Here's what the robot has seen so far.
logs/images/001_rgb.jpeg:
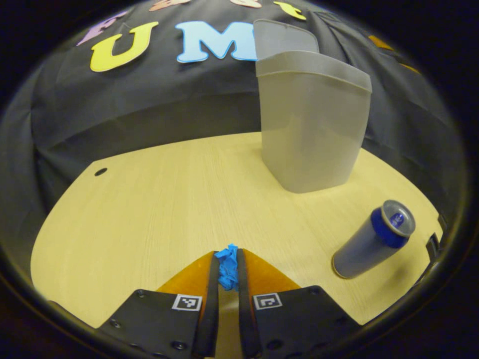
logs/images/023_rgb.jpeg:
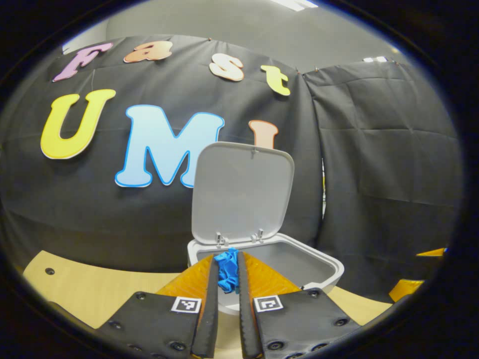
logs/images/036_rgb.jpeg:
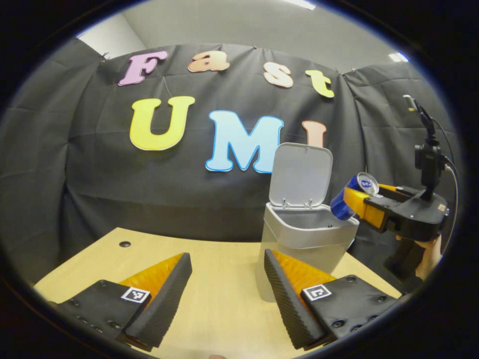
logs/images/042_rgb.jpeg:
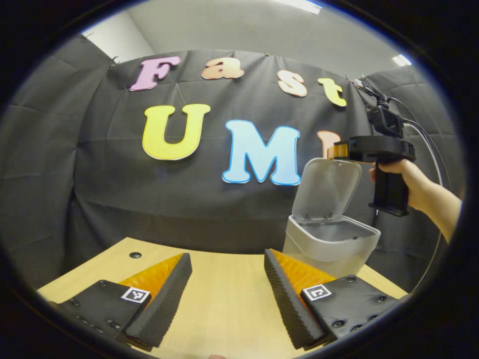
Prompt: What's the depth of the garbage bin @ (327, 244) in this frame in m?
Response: 0.262m

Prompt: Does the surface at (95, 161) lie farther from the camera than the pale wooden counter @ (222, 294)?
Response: yes

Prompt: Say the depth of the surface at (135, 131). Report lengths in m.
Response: 0.675m

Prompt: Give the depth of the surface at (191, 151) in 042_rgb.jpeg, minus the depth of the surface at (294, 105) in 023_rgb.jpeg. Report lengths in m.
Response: -0.163m

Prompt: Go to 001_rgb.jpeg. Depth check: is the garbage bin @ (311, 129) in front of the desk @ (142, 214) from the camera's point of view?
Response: yes

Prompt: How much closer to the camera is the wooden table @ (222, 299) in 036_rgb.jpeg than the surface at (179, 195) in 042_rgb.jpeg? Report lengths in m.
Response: 0.359m

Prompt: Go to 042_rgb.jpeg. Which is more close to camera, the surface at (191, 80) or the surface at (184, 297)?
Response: the surface at (184, 297)

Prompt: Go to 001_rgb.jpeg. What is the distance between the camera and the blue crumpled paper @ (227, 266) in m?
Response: 0.114m

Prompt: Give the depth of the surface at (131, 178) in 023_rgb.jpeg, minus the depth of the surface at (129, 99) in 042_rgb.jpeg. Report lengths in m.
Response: -0.224m

